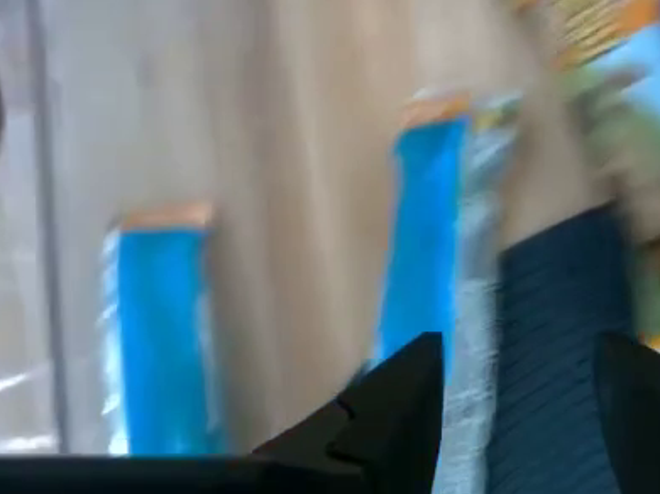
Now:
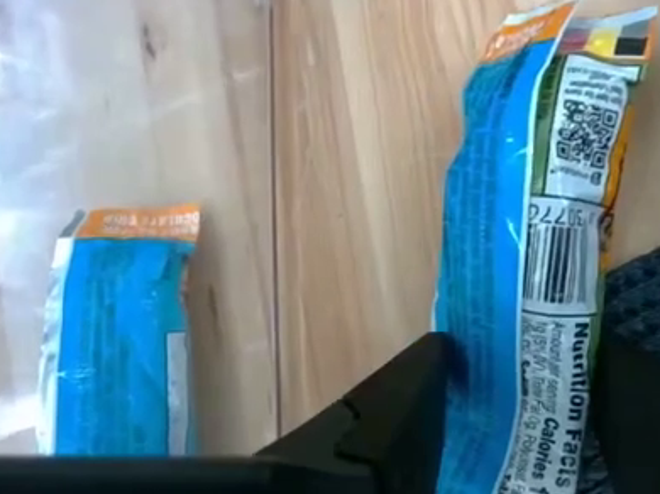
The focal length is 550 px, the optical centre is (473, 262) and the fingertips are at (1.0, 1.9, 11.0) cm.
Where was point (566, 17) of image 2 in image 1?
[466, 101]
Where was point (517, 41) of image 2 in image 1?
[431, 113]
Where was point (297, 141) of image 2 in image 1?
[267, 149]
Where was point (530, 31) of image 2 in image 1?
[441, 107]
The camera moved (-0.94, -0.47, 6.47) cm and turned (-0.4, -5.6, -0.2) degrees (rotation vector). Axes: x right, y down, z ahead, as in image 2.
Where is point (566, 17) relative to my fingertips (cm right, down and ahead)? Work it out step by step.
In image 1: (466, 101)
Lens distortion: small
Without the rotation = (466, 101) rotated by (0.4, 5.6, 0.2) degrees = (520, 96)
Disparity in y = 96 − 17 = 79 px
Pixels from centre = 96 − 262 = -166 px
Depth = (focal length × move down − pixels from centre × move ahead) / disparity = (550 × (-0.47) − (-166) × 6.47) / 79 = (-258.5 − (-1074.02)) / 79 = 815.52 / 79 = 10.3 cm
Right of the camera = (x − centre x) × depth / focal length = (566 − 473) × 10.3 / 550 = 1.7 cm
Down from the camera = (y − centre y) × depth / focal length = (17 − 262) × 10.3 / 550 = -4.6 cm
Offset = (right, down, depth) − fingertips = (1.7, -4.6, 10.3) − (1.0, 1.9, 11.0) = (0.7, -6.5, -0.7) cm
Between the fingers? no
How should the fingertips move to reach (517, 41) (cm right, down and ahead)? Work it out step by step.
In image 1: (431, 113)
Lens distortion: small
Without the rotation = (431, 113) rotated by (0.4, 5.6, 0.2) degrees = (485, 109)
Disparity in y = 109 − 41 = 68 px
Pixels from centre = 109 − 262 = -153 px
Depth = (focal length × move down − pixels from centre × move ahead) / disparity = (550 × (-0.47) − (-153) × 6.47) / 68 = (-258.5 − (-989.91)) / 68 = 731.41 / 68 = 10.8 cm
Right of the camera = (x − centre x) × depth / focal length = (517 − 473) × 10.8 / 550 = 0.9 cm
Down from the camera = (y − centre y) × depth / focal length = (41 − 262) × 10.8 / 550 = -4.3 cm
Offset = (right, down, depth) − fingertips = (0.9, -4.3, 10.8) − (1.0, 1.9, 11.0) = (-0.1, -6.2, -0.2) cm
Between the fingers? no
